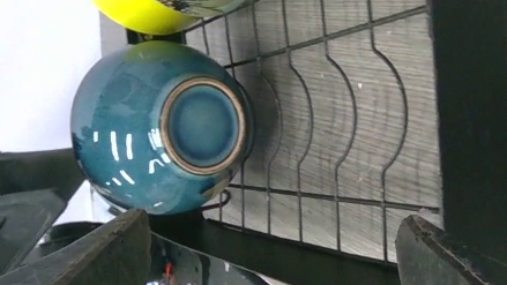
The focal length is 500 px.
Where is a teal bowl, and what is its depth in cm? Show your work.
Pixel: (161, 109)
Endpoints: (83, 79), (230, 177)
Span in the image = sqrt((230 - 83)^2 + (177 - 79)^2) = 177 px
Real span ≈ 11.1 cm
Depth = focal length * real span / span in the image = 500 * 11.1 / 177 = 31.4 cm
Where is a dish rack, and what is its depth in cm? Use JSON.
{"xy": [375, 118], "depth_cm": 28.2}
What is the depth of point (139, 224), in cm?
13.7
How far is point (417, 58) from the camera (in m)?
0.25
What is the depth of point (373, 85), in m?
0.28
